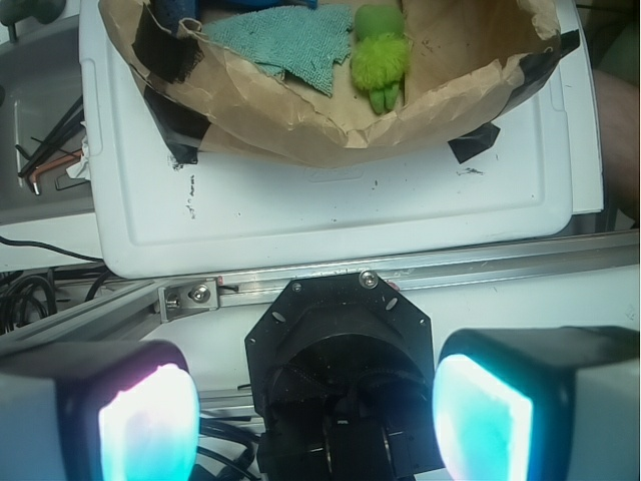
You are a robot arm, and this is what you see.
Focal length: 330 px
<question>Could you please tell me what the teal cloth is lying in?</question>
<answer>A brown paper bag</answer>
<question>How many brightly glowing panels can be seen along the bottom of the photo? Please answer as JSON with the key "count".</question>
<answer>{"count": 2}</answer>
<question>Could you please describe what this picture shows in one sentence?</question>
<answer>An open brown paper bag holding a teal cloth and a fuzzy green toy sits on a white plastic lid, with metal rails, a black mount and two glowing gripper fingers in front of it.</answer>
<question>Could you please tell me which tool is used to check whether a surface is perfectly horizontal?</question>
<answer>A spirit level</answer>
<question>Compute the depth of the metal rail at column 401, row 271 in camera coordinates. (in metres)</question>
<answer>0.258 meters</answer>
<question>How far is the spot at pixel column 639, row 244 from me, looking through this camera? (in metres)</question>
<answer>0.253 meters</answer>
